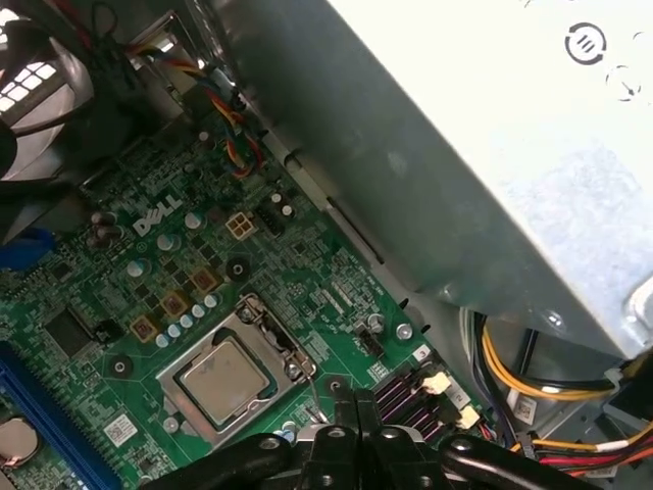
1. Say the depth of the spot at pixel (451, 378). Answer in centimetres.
about 19.5 centimeters
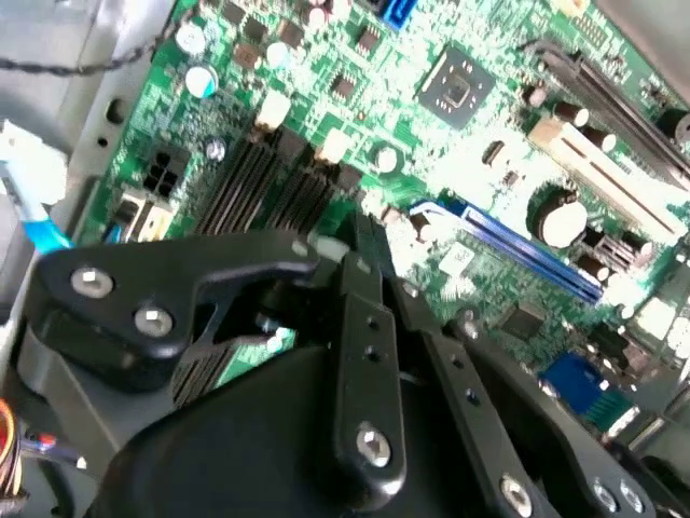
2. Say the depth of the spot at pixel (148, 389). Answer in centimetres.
about 6.5 centimeters
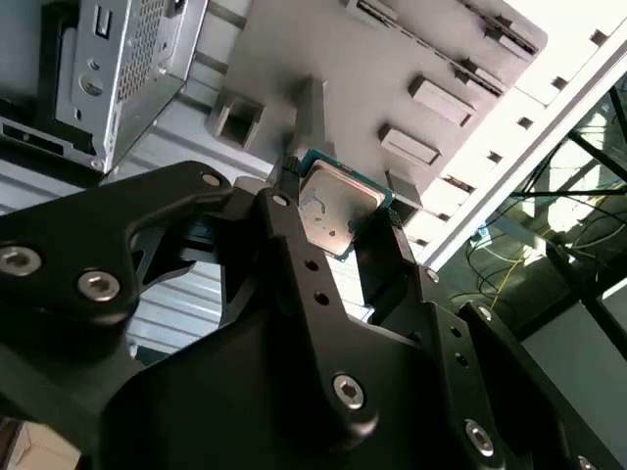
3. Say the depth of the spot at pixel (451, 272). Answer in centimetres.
about 161.9 centimeters
